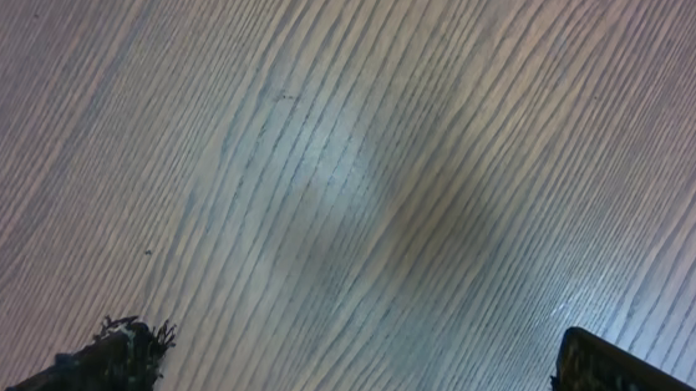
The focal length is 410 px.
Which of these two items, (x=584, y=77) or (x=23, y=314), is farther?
(x=23, y=314)

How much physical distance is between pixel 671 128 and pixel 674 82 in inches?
1.17

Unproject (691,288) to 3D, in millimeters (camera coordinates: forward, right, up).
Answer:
(253, 226, -61)

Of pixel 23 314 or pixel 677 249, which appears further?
pixel 23 314

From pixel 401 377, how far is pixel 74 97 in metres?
0.286

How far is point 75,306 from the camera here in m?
0.277

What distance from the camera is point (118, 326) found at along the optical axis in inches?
10.86

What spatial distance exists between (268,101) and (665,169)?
0.262 meters

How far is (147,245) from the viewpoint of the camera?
273mm

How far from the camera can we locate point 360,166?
264mm

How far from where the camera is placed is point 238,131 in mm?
268

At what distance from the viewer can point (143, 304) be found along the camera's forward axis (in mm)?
274

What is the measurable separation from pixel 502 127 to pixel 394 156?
73 mm

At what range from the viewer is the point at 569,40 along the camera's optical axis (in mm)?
254

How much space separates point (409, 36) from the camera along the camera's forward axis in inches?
10.23

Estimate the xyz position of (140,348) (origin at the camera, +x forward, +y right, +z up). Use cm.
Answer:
(8.7, -4.4, -3.3)

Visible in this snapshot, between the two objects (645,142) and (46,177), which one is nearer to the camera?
(645,142)

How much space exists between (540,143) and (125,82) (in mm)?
276

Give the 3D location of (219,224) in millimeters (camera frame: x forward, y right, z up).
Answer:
(270, -84, -19)

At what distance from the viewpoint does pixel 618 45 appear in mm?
252

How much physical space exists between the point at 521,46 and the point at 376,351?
0.723 ft
